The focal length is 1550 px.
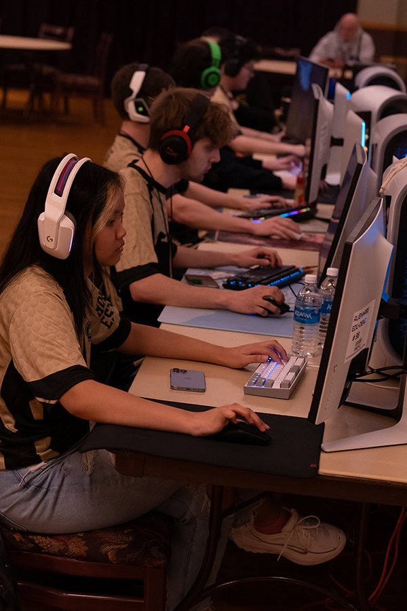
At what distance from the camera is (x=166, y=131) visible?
14.5 ft

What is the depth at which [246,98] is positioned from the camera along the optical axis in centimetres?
1153

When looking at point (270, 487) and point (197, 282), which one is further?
point (197, 282)

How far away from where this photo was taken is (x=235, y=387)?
3256 mm

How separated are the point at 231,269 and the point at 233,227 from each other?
0.91 meters

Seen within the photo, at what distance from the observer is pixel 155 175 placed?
15.0 ft

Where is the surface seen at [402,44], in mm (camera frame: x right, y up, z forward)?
(2572, 3369, 19993)

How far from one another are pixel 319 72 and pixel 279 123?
4177 mm

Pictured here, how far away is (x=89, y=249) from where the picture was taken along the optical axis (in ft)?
10.2

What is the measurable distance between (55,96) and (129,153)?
1331cm

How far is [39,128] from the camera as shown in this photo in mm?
17487

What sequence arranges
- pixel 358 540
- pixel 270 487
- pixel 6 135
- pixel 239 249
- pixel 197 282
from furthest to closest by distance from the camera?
pixel 6 135, pixel 239 249, pixel 197 282, pixel 358 540, pixel 270 487

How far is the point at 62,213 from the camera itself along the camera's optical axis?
287 cm

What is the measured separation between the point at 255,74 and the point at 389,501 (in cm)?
932

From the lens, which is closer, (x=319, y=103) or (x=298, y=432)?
(x=298, y=432)

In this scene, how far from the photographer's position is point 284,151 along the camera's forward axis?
29.5 feet

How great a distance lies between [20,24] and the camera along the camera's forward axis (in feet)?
71.8

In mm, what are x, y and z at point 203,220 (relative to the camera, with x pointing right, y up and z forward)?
(1, 318, 5830)

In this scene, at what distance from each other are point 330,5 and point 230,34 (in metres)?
11.9

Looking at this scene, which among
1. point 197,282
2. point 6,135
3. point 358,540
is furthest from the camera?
point 6,135

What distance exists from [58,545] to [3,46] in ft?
47.0

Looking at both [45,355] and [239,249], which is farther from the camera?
[239,249]

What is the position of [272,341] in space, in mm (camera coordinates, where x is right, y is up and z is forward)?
(155, -80, 3489)
